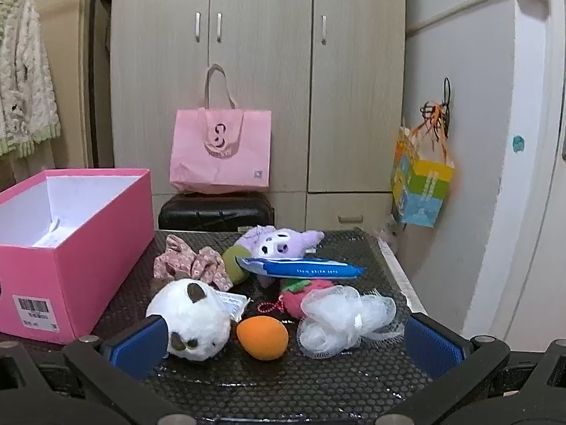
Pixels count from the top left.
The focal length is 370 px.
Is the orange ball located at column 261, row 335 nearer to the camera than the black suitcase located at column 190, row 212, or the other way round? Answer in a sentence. Of the black suitcase located at column 190, row 212 and the orange ball located at column 261, row 335, the shallower in depth is the orange ball.
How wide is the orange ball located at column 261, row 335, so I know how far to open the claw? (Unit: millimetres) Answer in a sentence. For the orange ball located at column 261, row 335, the width is 45 millimetres.
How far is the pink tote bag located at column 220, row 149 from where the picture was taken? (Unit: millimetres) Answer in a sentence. From the viewpoint of this photo, the pink tote bag located at column 220, row 149 is 1119 millimetres away.
